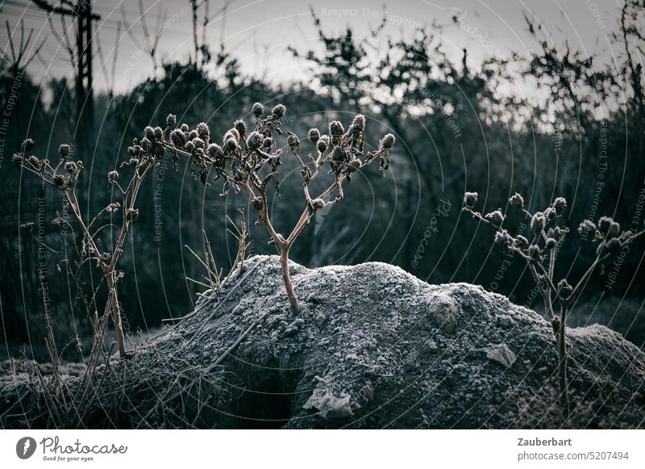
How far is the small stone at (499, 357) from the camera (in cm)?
318.2
